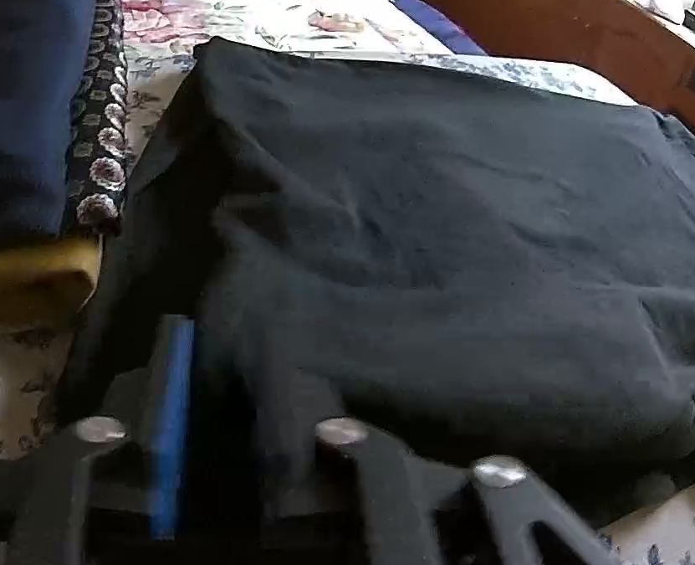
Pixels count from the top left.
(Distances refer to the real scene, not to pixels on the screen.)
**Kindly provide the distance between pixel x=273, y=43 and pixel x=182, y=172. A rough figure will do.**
0.89 metres

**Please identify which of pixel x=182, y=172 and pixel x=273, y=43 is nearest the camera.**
pixel x=182, y=172

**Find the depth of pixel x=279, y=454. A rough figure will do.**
0.08 metres

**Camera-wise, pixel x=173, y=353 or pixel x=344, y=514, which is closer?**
pixel x=344, y=514

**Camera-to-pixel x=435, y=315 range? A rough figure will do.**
0.22 metres

